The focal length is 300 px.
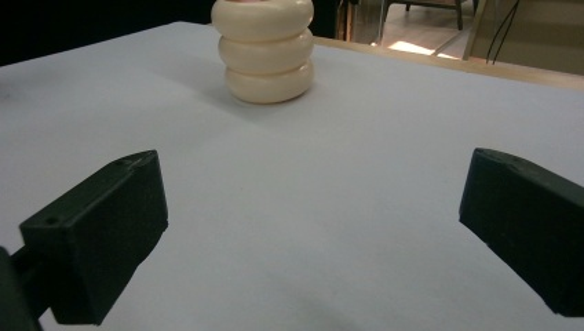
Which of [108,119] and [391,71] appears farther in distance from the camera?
[391,71]

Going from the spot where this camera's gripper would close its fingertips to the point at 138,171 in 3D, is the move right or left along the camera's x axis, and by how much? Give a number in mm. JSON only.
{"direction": "left", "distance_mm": 48}

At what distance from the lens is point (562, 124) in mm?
261

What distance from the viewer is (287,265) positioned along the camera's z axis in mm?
170

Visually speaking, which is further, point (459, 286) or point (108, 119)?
point (108, 119)

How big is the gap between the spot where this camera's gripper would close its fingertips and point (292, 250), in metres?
0.08

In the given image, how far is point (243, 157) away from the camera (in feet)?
0.83

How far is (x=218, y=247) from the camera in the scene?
18.3 centimetres

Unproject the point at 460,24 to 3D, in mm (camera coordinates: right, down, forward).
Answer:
(1701, -1418, 2987)

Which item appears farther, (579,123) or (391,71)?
(391,71)

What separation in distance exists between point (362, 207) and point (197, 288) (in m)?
0.11

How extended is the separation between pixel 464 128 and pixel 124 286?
0.28 m

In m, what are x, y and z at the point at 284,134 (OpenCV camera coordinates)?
(-0.007, -0.029, 0.279)

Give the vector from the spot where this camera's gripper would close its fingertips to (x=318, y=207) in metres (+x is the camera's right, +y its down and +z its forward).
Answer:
(0.010, 0.022, 0.091)

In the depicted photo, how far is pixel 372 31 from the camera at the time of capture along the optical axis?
1960 millimetres

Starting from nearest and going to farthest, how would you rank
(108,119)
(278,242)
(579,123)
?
(278,242) < (579,123) < (108,119)

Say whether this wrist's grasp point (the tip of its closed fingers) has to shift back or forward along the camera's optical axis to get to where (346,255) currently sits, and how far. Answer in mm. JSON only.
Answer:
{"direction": "forward", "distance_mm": 60}

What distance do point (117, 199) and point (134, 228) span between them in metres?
0.01

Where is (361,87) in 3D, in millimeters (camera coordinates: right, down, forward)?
(82, -91, 350)

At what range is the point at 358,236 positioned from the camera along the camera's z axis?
183 millimetres

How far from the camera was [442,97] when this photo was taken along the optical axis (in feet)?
1.04

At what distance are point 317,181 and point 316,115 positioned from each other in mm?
101

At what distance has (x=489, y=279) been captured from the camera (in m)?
0.15

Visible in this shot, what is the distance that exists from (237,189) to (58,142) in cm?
20.3

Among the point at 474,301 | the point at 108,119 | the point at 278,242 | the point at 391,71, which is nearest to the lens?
the point at 474,301

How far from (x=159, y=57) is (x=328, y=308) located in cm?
47.2

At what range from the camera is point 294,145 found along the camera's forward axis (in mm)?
263
